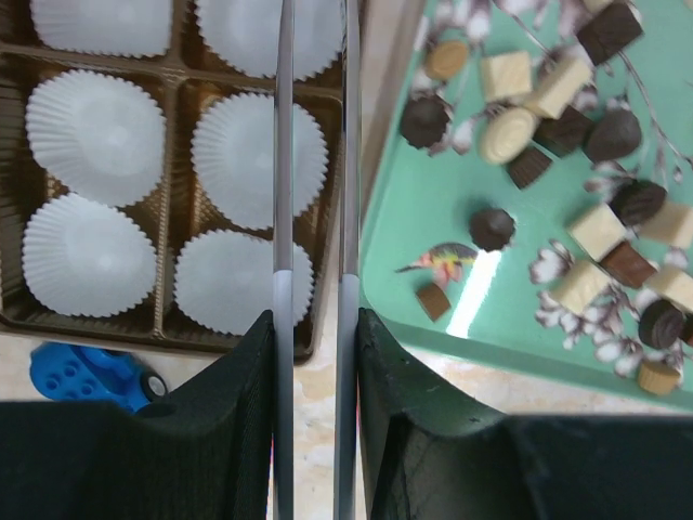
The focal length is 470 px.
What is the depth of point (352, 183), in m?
0.133
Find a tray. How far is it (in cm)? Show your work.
Pixel: (187, 78)
Edges: (119, 57), (119, 348)
Size in the image = 348 − 57 = 291 px
True size ≈ 16.4 cm
Depth = focal length × true size ÷ size in the image = 470 × 16.4 ÷ 291 = 26.5 cm
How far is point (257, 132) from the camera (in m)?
0.272
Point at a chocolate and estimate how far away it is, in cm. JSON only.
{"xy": [625, 264], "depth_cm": 30.8}
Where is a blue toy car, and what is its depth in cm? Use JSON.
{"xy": [76, 373], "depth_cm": 29.9}
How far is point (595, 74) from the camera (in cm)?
29.0
